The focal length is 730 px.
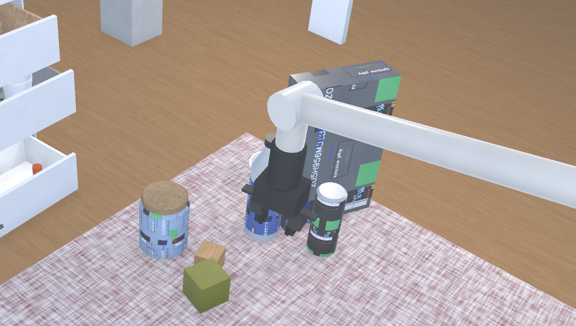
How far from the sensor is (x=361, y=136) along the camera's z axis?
3.182 feet

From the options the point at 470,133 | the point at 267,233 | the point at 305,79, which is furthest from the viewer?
the point at 470,133

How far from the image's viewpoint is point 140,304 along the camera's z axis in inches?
45.55

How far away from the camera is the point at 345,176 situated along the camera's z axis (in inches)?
52.48

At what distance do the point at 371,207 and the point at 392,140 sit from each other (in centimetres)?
50.8

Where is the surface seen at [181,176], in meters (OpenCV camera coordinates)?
(-0.208, 0.026, 1.430)

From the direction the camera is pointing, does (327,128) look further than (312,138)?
No

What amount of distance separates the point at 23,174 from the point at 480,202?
1511mm

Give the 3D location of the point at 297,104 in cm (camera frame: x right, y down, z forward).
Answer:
(1.3, -8.2, 103.3)

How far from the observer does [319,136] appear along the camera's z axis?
4.061 ft

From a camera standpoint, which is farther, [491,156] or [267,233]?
[267,233]

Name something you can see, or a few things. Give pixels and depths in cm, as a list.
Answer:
- block (206, 284): 113.5 cm
- can (327, 220): 123.8 cm
- jar (164, 219): 118.3 cm

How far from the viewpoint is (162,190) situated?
1.21 meters

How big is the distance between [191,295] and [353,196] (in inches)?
15.04

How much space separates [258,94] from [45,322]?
1.87 m

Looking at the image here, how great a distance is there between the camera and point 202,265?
45.98 inches

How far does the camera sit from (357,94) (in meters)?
1.22

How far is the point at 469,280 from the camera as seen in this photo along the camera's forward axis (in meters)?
1.29
